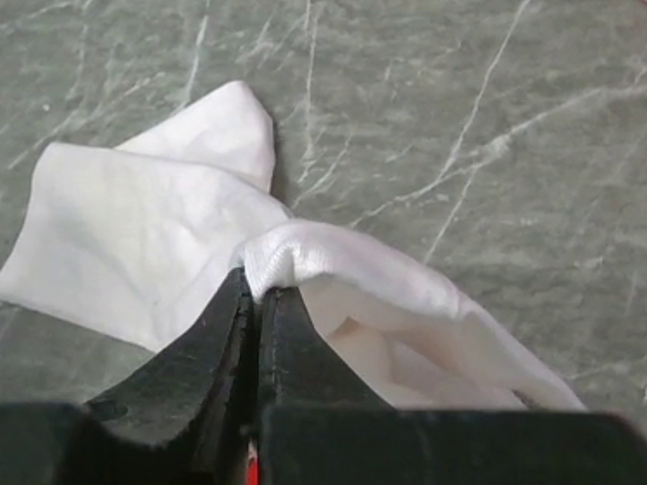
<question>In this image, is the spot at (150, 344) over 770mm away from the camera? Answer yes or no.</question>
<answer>no</answer>
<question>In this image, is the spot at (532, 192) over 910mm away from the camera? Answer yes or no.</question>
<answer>no</answer>
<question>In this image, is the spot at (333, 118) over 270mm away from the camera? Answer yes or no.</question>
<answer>yes</answer>
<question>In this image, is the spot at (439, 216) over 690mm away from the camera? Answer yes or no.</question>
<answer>no</answer>
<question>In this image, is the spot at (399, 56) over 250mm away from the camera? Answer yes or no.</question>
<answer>yes</answer>
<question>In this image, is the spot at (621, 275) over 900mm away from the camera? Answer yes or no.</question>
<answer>no</answer>
